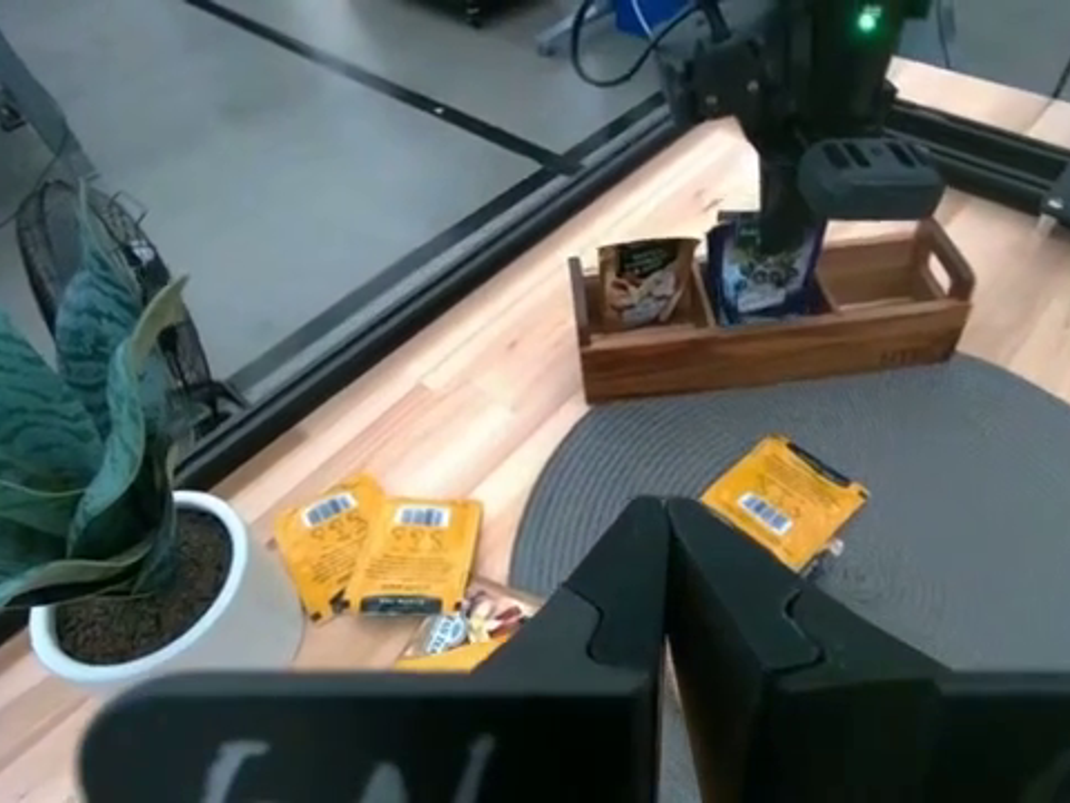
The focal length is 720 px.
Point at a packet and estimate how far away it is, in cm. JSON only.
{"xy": [781, 494], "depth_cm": 40.5}
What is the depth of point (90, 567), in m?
0.256
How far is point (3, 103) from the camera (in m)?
2.152
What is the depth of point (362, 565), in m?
0.395
